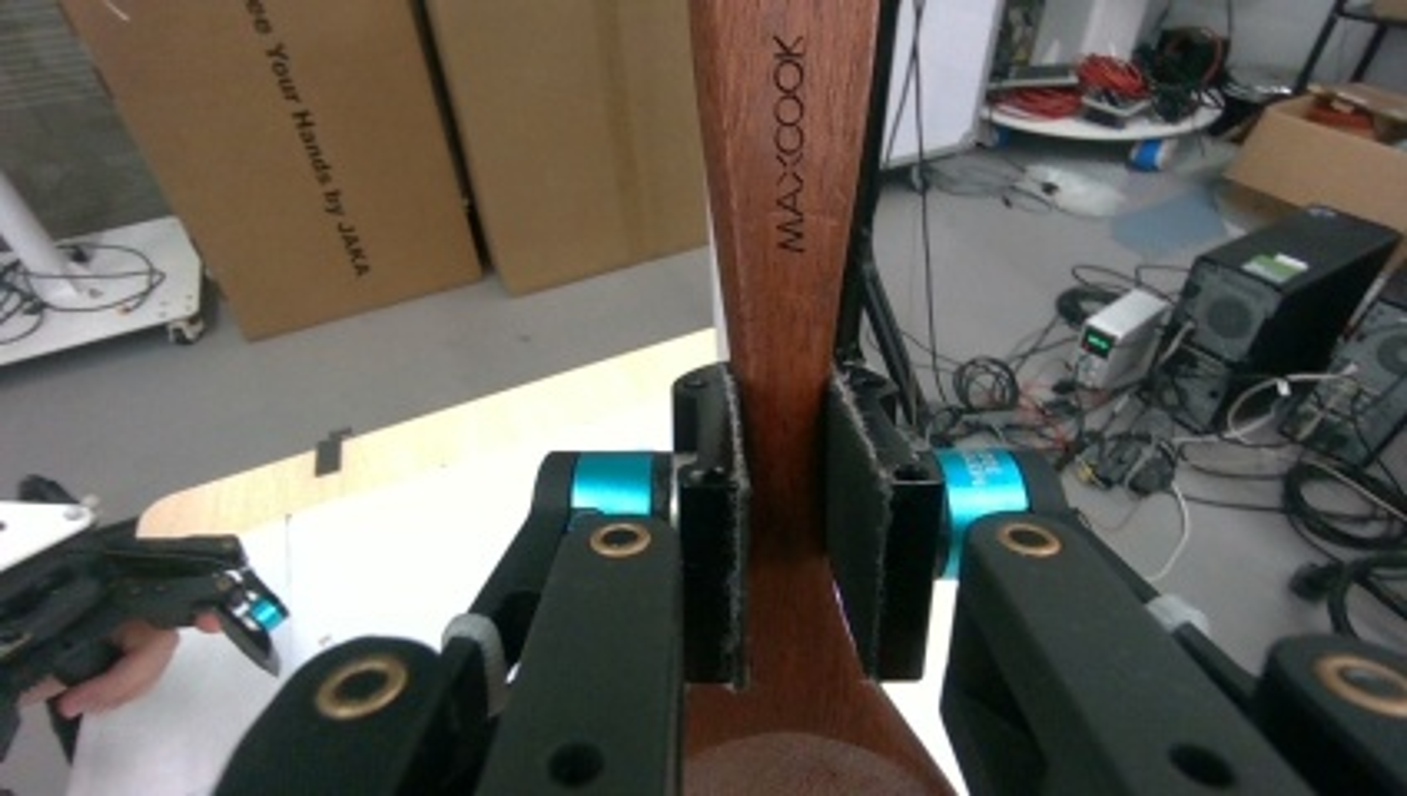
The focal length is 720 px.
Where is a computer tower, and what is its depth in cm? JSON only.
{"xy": [1275, 286], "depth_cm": 125.1}
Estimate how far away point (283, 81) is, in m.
1.591
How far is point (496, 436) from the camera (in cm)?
65.2
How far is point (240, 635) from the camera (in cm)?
33.1
